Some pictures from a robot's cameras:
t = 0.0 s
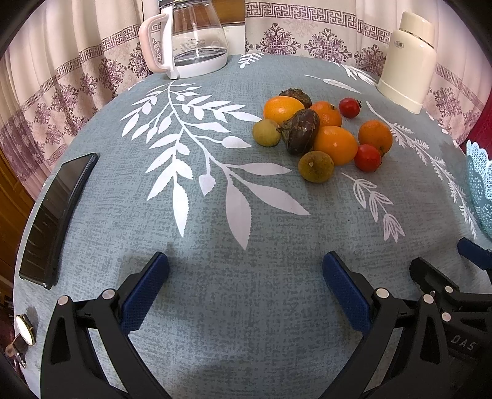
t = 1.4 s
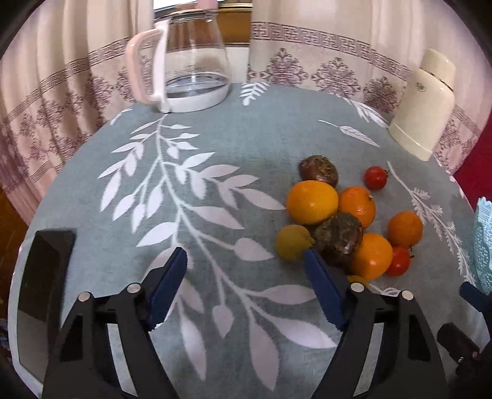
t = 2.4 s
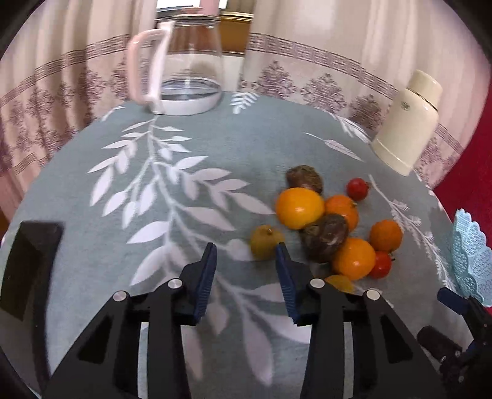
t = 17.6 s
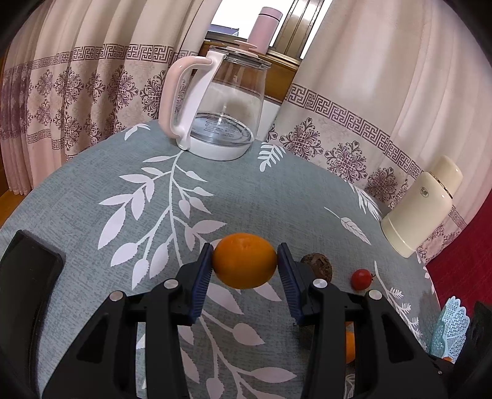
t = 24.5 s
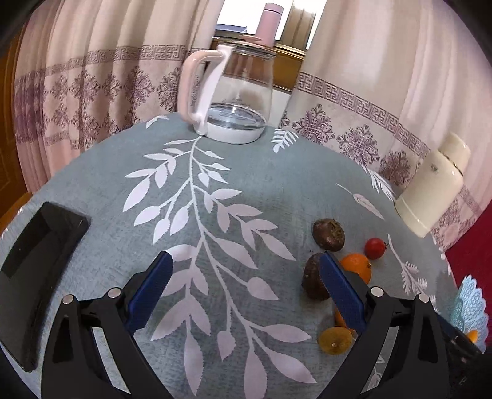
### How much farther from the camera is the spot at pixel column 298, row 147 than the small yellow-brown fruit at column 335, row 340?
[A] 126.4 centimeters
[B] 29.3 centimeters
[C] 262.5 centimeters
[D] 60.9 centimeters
[B] 29.3 centimeters

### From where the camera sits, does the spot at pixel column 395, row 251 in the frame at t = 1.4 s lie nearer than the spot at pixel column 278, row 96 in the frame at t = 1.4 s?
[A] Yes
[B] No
[A] Yes

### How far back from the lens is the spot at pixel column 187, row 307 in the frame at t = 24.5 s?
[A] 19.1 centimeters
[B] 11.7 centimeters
[B] 11.7 centimeters

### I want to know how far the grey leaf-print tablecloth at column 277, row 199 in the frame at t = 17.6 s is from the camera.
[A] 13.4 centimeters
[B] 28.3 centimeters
[B] 28.3 centimeters

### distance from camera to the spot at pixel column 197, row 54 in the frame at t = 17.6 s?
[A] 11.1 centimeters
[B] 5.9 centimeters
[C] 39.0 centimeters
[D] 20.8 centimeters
[C] 39.0 centimeters

